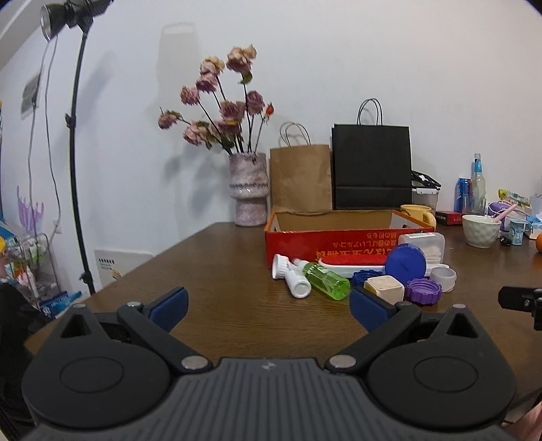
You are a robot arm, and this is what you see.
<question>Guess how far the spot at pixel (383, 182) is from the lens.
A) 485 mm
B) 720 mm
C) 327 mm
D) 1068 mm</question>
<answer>B</answer>
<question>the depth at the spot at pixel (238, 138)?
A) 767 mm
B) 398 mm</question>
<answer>A</answer>
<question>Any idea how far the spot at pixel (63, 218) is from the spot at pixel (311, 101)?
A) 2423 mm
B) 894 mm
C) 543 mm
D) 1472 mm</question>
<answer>D</answer>
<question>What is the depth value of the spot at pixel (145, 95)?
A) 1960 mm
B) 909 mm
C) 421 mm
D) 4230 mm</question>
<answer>B</answer>
